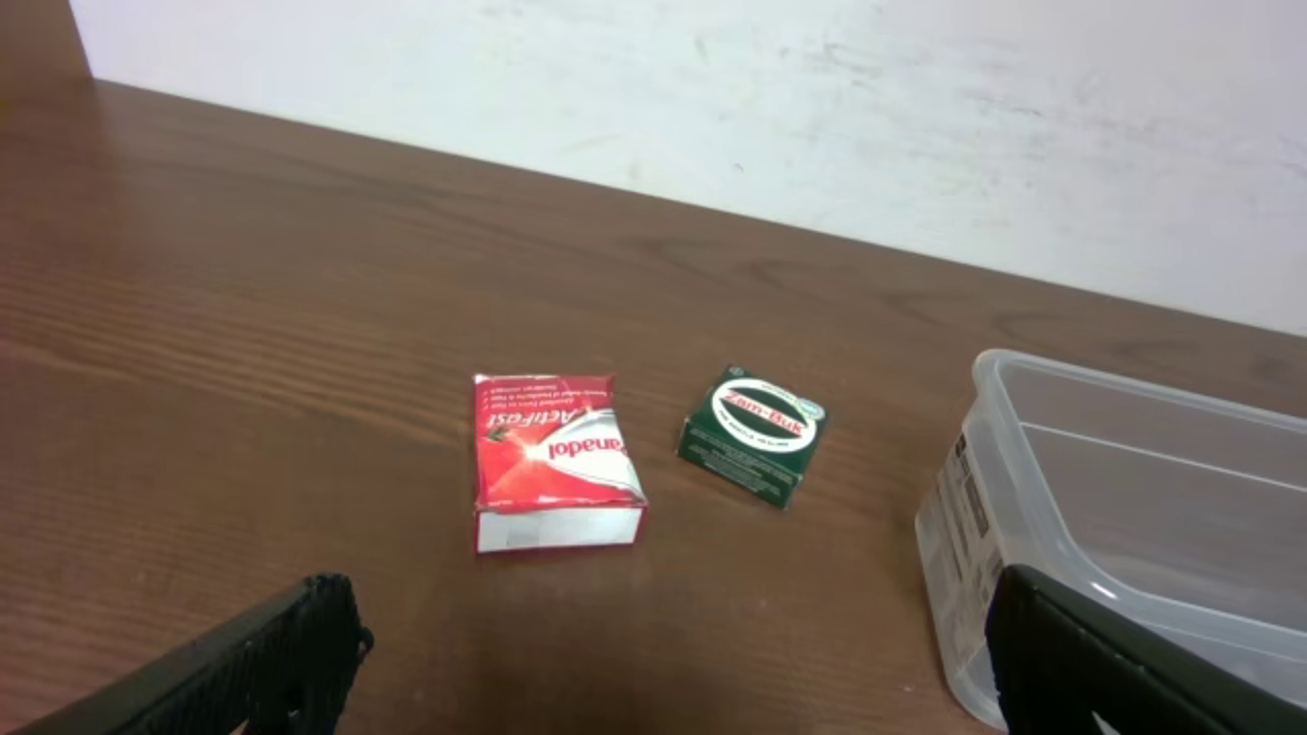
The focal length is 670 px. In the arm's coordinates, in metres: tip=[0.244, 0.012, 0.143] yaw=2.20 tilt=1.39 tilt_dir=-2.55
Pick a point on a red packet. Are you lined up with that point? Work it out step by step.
Red packet: pixel (560, 497)
Going straight down, the gripper lands: below the image
Gap right in the image ≈ -0.015 m
Gap up in the image ≈ 0.127 m
Image right, in the arm's axes = (cos(yaw), sin(yaw)) = (cos(2.20), sin(2.20)) = (-0.589, 0.808)
Image up, in the arm's axes = (-sin(yaw), cos(yaw)) = (-0.808, -0.589)
Move = gap right * image right + gap up * image up = -0.015 * (-0.589, 0.808) + 0.127 * (-0.808, -0.589) = (-0.094, -0.087) m
Goal = tip + move = (0.244, 0.012) + (-0.094, -0.087) = (0.150, -0.075) m
Length of the move = sqrt((-0.094)^2 + (-0.087)^2) = 0.128 m
Lined up (within 0.02 m)? 0.128 >= 0.02, so no
